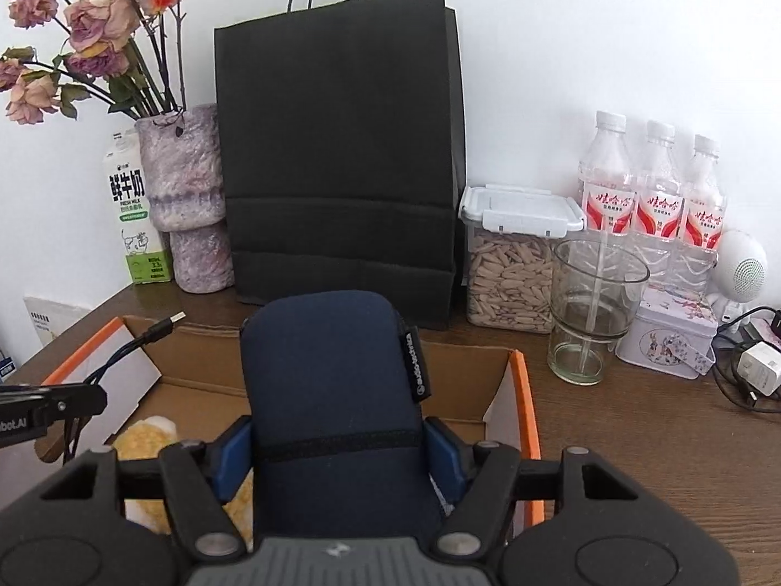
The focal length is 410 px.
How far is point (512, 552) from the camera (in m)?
0.05
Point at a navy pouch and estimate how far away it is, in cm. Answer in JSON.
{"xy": [334, 381], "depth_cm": 12.9}
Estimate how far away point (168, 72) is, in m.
0.40
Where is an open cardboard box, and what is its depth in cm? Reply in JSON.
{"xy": [522, 397], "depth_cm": 21.3}
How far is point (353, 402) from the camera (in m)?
0.12
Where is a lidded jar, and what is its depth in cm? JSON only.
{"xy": [511, 270], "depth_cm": 35.9}
